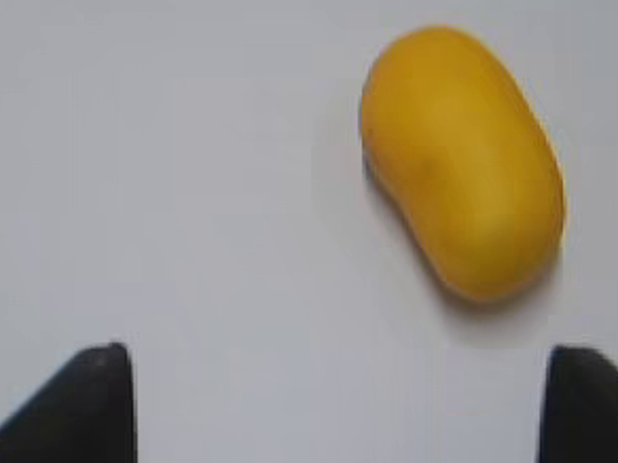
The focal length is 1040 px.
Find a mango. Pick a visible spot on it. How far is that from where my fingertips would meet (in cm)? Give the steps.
Where the fingertips would meet: at (335, 448), depth: about 12.0 cm
Mango: at (460, 153), depth: about 36.8 cm
Forward = object depth - fingertip depth = 36.8 - 12.0 = 24.8 cm
Right of the fingertips: about 5.0 cm
Down from the fingertips: about -3.1 cm
Straight-line distance = sqrt(forward^2 + right^2 + down^2) = sqrt(24.8^2 + 5.0^2 + (-3.1)^2) = 25.5 cm
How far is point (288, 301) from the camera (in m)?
0.390
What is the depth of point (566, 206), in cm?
41.7
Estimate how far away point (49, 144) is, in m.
0.437
